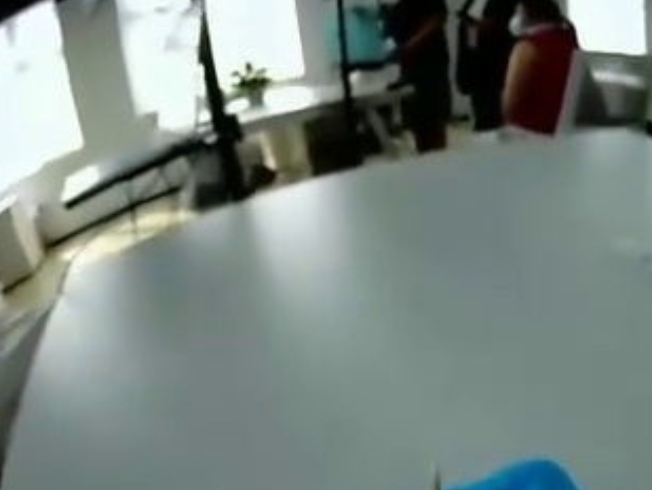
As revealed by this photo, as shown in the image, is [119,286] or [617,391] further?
[119,286]

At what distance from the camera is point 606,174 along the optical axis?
0.584m

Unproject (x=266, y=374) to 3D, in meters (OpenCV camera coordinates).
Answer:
(-0.043, 0.089, 0.304)

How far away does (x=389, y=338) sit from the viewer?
31.1 cm

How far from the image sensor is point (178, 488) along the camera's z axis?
0.737ft

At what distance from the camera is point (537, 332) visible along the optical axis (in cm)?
28.3

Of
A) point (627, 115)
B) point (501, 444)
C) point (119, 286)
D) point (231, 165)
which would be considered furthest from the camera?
point (627, 115)

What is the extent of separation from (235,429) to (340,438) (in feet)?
0.232

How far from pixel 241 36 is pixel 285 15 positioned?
435 mm

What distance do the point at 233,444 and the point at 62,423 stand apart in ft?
0.577

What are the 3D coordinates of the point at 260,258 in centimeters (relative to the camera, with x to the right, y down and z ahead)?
(-7.2, 1.3, 48.7)

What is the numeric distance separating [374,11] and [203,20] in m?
1.215

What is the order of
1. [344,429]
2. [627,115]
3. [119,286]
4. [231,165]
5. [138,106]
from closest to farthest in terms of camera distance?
[344,429] < [119,286] < [231,165] < [627,115] < [138,106]

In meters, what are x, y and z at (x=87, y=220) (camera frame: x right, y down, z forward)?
(-2.318, -0.359, 3.912)

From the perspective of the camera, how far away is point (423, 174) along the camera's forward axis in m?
0.661

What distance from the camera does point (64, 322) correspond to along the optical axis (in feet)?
1.568

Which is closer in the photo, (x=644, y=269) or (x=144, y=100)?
(x=644, y=269)

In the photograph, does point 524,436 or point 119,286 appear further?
point 119,286

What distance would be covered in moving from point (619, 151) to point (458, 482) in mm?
770

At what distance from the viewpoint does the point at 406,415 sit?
241mm

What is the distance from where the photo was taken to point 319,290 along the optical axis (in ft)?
1.301

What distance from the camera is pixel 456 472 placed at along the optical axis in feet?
0.647

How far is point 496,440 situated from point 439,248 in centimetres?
24.2
